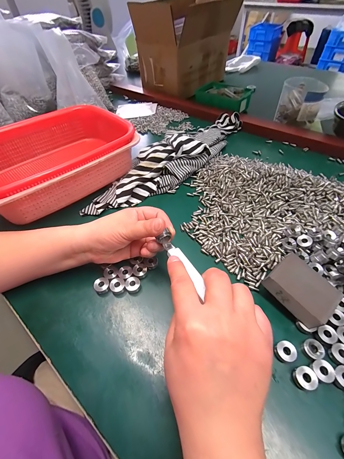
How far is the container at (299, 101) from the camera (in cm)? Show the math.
Edges: (309, 77), (295, 126)
Actual size ≈ 13.0 cm
Size in pixels = √((309 − 295)² + (126 − 77)²) = 51 px
Focal length ≈ 210 px
Depth = focal length × actual size ÷ size in pixels = 210 × 13.0 ÷ 51 = 53.5 cm
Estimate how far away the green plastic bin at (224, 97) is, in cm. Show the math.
Edges: (195, 92), (250, 100)
Actual size ≈ 16.4 cm
Size in pixels = √((250 − 195)² + (100 − 92)²) = 56 px
Depth = focal length × actual size ÷ size in pixels = 210 × 16.4 ÷ 56 = 61.5 cm
